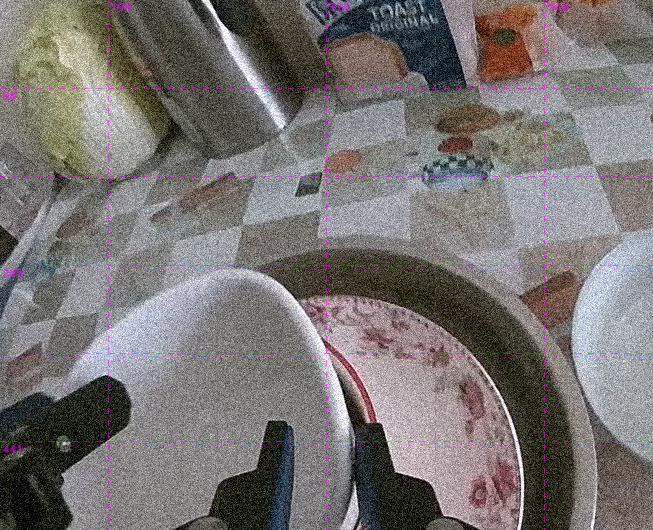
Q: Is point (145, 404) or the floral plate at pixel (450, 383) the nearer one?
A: point (145, 404)
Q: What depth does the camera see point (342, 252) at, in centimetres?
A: 24.3
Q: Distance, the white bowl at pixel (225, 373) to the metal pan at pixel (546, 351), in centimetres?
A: 12.4
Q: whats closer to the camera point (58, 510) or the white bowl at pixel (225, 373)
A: point (58, 510)
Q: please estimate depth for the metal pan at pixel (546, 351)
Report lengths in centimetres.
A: 17.9
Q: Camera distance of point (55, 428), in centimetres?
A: 11.1
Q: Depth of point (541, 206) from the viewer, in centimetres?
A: 29.1
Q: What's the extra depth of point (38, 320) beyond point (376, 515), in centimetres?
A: 34.9
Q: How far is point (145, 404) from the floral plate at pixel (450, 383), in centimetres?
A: 12.4
